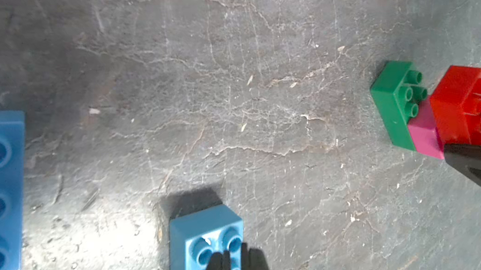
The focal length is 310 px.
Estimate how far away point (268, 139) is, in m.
0.181
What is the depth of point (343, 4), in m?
0.203
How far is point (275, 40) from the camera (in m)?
0.175
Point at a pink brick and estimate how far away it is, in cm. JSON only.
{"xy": [422, 124], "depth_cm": 22.7}
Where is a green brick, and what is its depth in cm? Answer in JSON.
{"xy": [398, 94], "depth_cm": 22.3}
